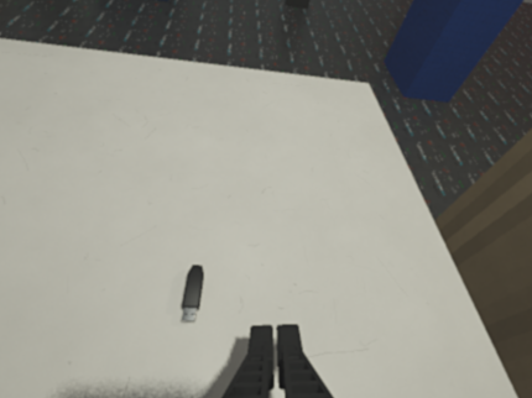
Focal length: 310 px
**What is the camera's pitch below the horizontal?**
Around 53°.

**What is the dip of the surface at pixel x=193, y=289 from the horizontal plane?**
Around 1°.

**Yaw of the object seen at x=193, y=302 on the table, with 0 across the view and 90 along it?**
Around 89°.

